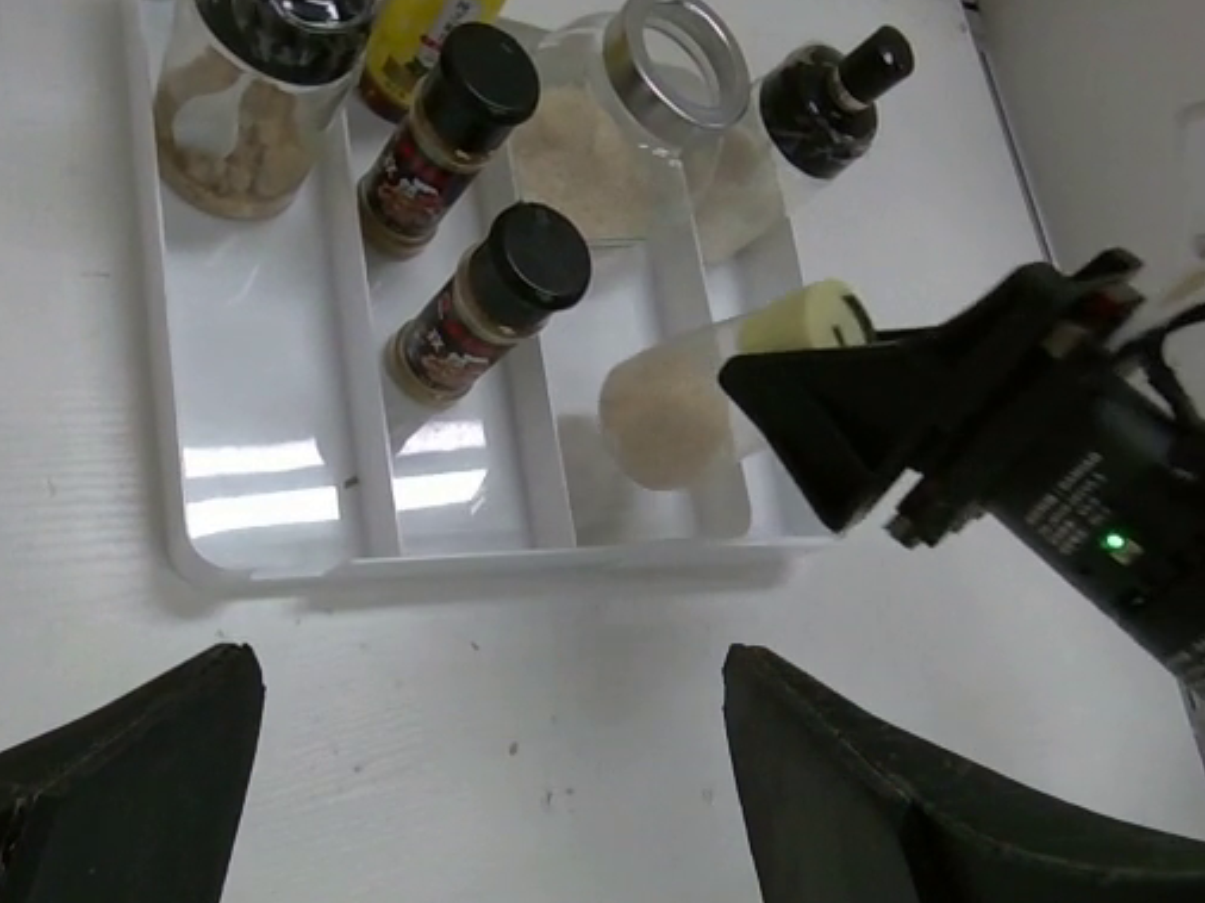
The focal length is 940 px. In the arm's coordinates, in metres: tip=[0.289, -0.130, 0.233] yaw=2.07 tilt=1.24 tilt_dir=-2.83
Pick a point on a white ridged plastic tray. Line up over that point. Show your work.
White ridged plastic tray: pixel (310, 475)
Spot straight below the gripper: (209, 766)
Gap right in the picture ≈ 0.028 m
Gap up in the picture ≈ 0.117 m
Picture right, in the arm's axes = (cos(yaw), sin(yaw)) = (cos(2.07), sin(2.07)) = (-0.479, 0.878)
Picture up, in the arm's axes = (-sin(yaw), cos(yaw)) = (-0.878, -0.479)
Move = gap right · picture right + gap up · picture up = 0.028 · (-0.479, 0.878) + 0.117 · (-0.878, -0.479) = (-0.116, -0.031) m
Goal = tip + move = (0.289, -0.130) + (-0.116, -0.031) = (0.173, -0.161) m
Distance to move = √((-0.116)² + (-0.031)²) = 0.120 m
Already lined up (within 0.02 m)? 0.120 ≥ 0.02, so no
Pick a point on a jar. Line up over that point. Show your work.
Jar: pixel (263, 58)
Spot straight below the gripper: (209, 766)
Gap right in the picture ≈ -0.023 m (as if seen from straight overhead; perspective puts the point's pixel right of the landing spot)
Gap up in the picture ≈ 0.222 m
Picture right, in the arm's axes = (cos(yaw), sin(yaw)) = (cos(2.07), sin(2.07)) = (-0.479, 0.878)
Picture up, in the arm's axes = (-sin(yaw), cos(yaw)) = (-0.878, -0.479)
Move = gap right · picture right + gap up · picture up = -0.023 · (-0.479, 0.878) + 0.222 · (-0.878, -0.479) = (-0.184, -0.127) m
Goal = tip + move = (0.289, -0.130) + (-0.184, -0.127) = (0.105, -0.257) m
Distance to move = √((-0.184)² + (-0.127)²) = 0.224 m
Already lined up (within 0.02 m)? 0.224 ≥ 0.02, so no
